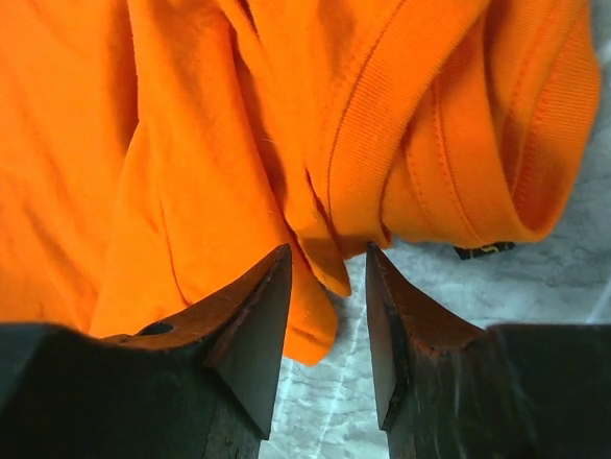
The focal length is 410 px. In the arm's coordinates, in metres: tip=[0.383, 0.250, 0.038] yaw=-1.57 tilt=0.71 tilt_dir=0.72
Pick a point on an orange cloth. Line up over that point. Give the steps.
Orange cloth: pixel (206, 112)
Where the gripper would land: (331, 254)
Offset right in the picture ≈ -0.037 m
Offset up in the picture ≈ 0.052 m
Picture right, in the arm's axes = (cos(yaw), sin(yaw)) = (cos(-1.57), sin(-1.57)) = (0.001, -1.000)
Picture up, in the arm's axes = (-sin(yaw), cos(yaw)) = (1.000, 0.001)
Move = offset right × picture right + offset up × picture up = -0.037 × (0.001, -1.000) + 0.052 × (1.000, 0.001) = (0.052, 0.037) m
New position = tip + move = (0.383, 0.250) + (0.052, 0.037) = (0.435, 0.287) m
Length of the move = √(0.052² + 0.037²) = 0.064 m
Lined up before the move (within 0.02 m)? 0.064 ≥ 0.02, so no
